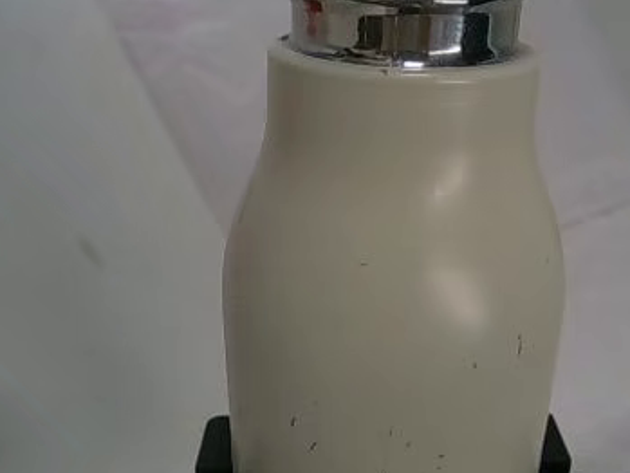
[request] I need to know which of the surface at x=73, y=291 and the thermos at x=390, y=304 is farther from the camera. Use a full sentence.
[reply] Of the surface at x=73, y=291 and the thermos at x=390, y=304, the one farther from the camera is the surface at x=73, y=291.
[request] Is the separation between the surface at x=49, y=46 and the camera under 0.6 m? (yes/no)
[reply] Yes.
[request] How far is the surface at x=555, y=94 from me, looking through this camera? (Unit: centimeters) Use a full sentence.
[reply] In this image, the depth of the surface at x=555, y=94 is roughly 50.8 cm.
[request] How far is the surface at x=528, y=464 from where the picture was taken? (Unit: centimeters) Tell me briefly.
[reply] The surface at x=528, y=464 sits 14.5 cm from the camera.
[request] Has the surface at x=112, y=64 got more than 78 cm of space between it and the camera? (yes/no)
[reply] No.
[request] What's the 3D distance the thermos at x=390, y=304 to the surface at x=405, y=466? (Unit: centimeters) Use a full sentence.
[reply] The segment joining the thermos at x=390, y=304 and the surface at x=405, y=466 has a length of 3.4 cm.
